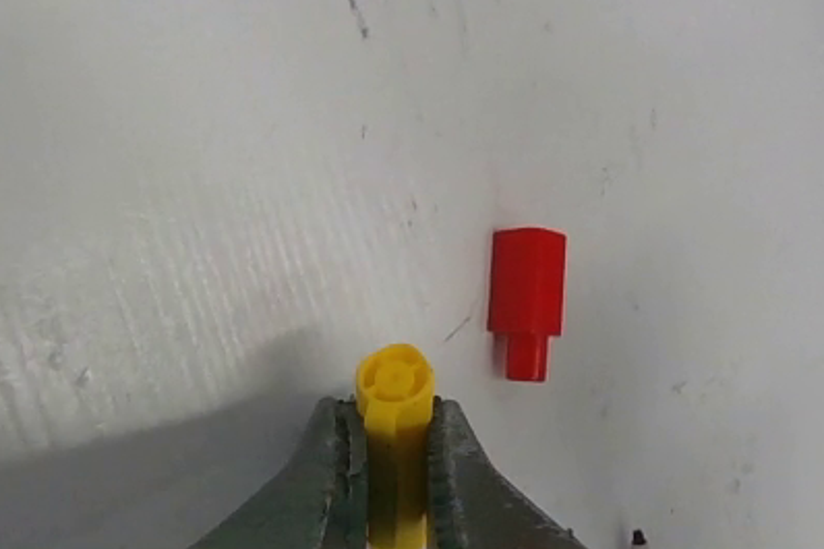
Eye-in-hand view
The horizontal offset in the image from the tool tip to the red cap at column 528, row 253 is 27 millimeters right.
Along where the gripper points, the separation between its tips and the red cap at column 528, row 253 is 41 millimeters.
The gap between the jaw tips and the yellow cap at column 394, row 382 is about 24 millimeters.
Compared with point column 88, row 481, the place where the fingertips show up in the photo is higher.
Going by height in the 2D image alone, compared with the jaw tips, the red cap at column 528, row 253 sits higher.
